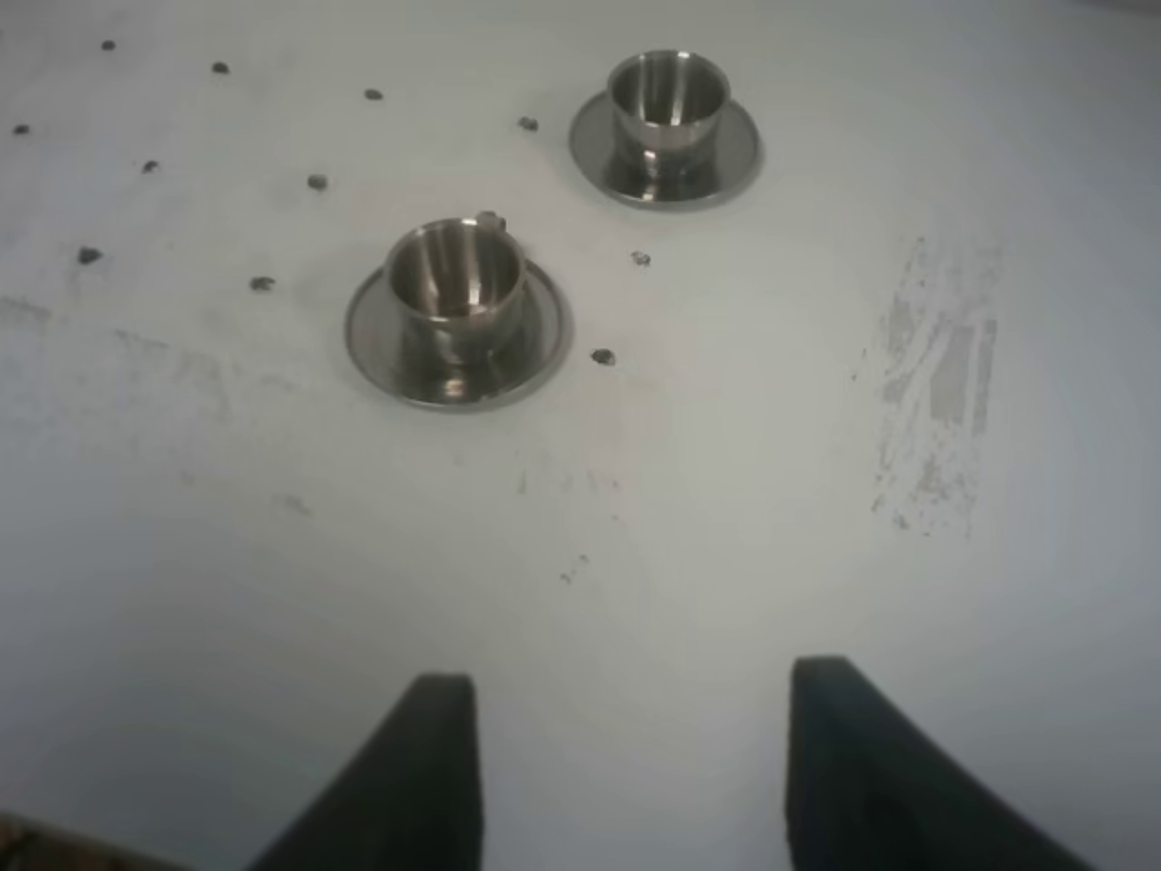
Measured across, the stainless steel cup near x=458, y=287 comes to 5.5 centimeters.
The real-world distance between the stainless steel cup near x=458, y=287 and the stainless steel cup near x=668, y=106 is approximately 15.1 centimeters.
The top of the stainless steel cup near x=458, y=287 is 4.1 centimeters above the work surface.
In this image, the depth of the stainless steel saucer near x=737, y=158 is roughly 55.0 centimeters.
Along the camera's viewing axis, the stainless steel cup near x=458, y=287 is 48.0 centimeters out.
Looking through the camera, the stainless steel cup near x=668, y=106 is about 54.5 centimeters away.
